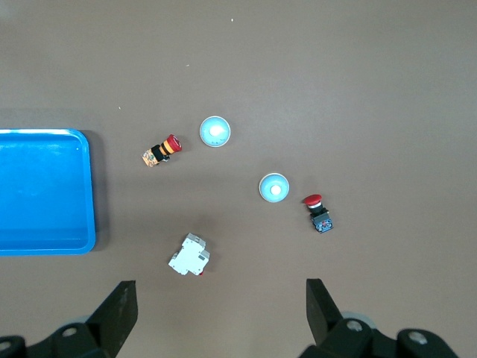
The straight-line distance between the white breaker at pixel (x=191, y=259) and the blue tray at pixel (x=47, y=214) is 33.4 cm.
